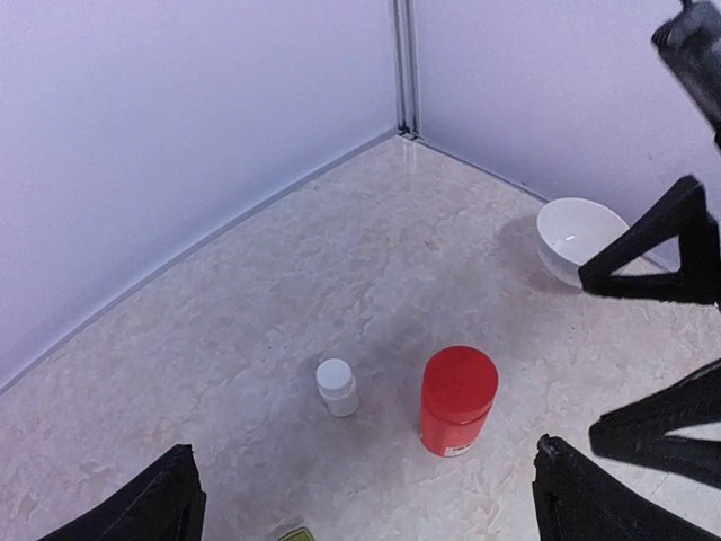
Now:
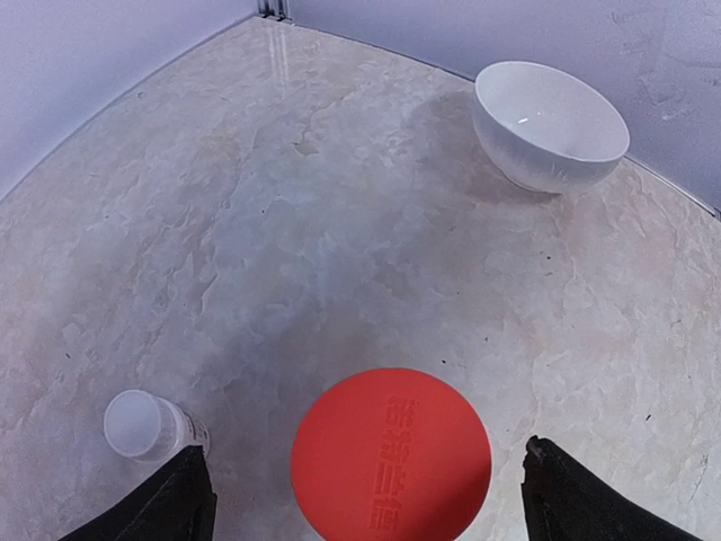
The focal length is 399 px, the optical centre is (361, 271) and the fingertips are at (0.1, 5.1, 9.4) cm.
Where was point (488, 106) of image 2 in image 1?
[543, 231]
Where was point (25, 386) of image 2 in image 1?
[232, 361]
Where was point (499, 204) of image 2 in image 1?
[547, 293]
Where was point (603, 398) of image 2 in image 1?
[592, 414]
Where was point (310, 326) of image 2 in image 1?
[425, 349]
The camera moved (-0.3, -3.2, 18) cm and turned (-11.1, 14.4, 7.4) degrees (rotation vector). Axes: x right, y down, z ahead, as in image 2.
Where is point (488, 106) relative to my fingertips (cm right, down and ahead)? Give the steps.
Same point in image 1: (543, 231)
Lens distortion: too large to triangulate
Depth ≈ 26.3 cm
Right of the camera ≈ 9.2 cm
Down from the camera ≈ -12.0 cm
From the fingertips = (right, down, depth) − fingertips = (9.2, -12.0, 26.3) − (0.1, 5.1, 9.4) = (9.1, -17.1, 16.9) cm
Would the fingertips close on that exact spot? no
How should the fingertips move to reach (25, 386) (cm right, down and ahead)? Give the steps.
Same point in image 1: (232, 361)
Lens distortion: too large to triangulate
Depth ≈ 19.2 cm
Right of the camera ≈ -22.6 cm
Down from the camera ≈ 7.7 cm
From the fingertips = (right, down, depth) − fingertips = (-22.6, 7.7, 19.2) − (0.1, 5.1, 9.4) = (-22.7, 2.6, 9.8) cm
Would the fingertips close on that exact spot? no
